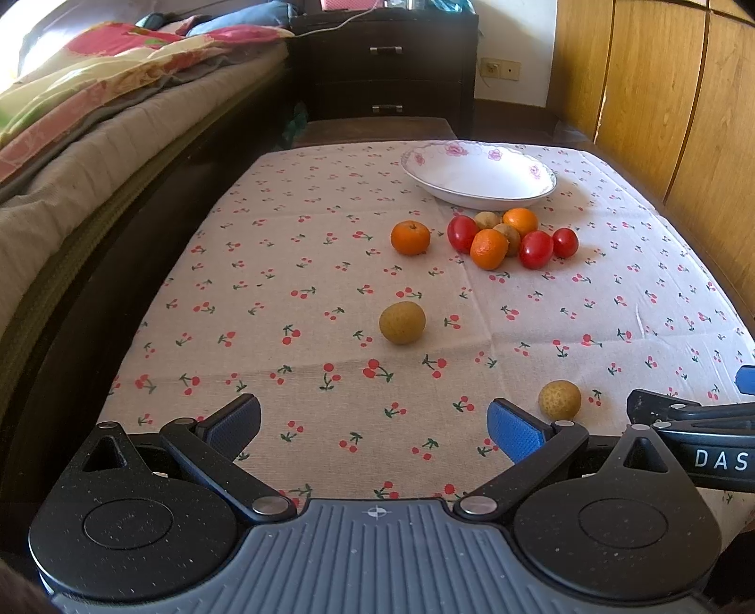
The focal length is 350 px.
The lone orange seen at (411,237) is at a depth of 29.3 cm.
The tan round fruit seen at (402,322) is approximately 3.1 cm in width.
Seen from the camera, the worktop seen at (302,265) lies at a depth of 29.8 cm.
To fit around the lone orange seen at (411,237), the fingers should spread 3.5 cm.
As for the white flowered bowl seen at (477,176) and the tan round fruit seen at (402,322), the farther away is the white flowered bowl.
